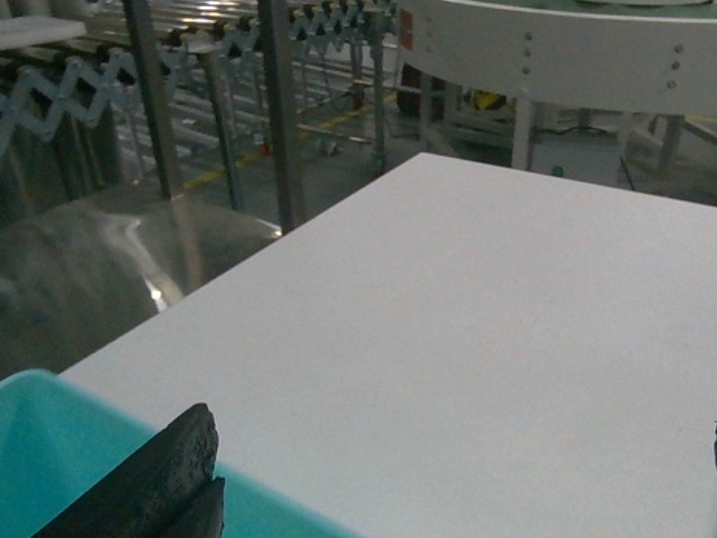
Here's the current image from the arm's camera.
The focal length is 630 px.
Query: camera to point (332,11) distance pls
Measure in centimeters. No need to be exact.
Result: 221 centimeters
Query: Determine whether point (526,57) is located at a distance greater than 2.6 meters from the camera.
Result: nope
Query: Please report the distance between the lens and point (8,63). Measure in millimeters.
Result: 1423 millimeters
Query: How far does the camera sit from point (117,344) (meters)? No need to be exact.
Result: 0.55 meters
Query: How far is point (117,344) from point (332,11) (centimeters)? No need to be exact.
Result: 192 centimeters
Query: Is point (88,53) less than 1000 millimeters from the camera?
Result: nope
